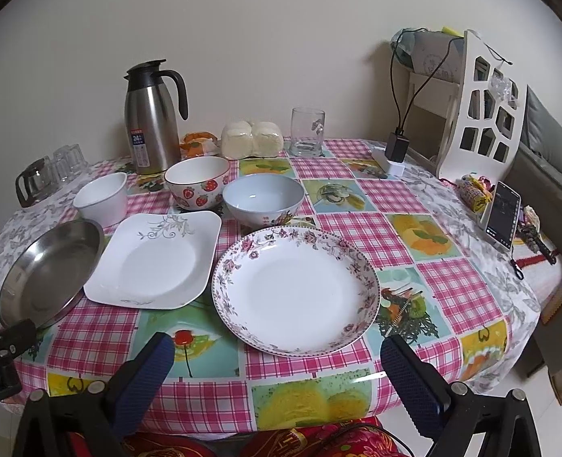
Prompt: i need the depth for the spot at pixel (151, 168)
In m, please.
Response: 0.527 m

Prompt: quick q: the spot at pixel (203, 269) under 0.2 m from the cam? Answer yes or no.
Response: No

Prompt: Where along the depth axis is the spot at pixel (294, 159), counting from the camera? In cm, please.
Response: 58.1 cm

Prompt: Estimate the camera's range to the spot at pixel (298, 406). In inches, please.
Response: 7.0 in

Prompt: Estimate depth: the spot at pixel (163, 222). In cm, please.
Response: 34.5 cm

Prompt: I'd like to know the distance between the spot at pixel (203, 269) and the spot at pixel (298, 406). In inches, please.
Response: 7.1 in

